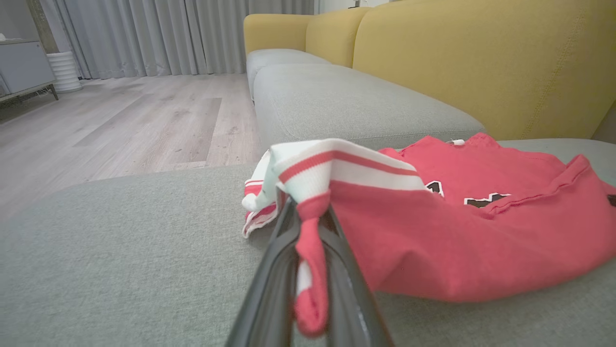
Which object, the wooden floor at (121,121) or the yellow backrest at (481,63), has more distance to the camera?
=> The wooden floor.
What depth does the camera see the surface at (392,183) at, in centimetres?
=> 12.1 cm.
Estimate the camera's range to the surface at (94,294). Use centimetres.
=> 15.0 cm.
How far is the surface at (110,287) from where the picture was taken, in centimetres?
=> 15.5 cm.
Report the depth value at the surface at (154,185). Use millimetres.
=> 274 mm.
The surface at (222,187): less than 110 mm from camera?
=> No.
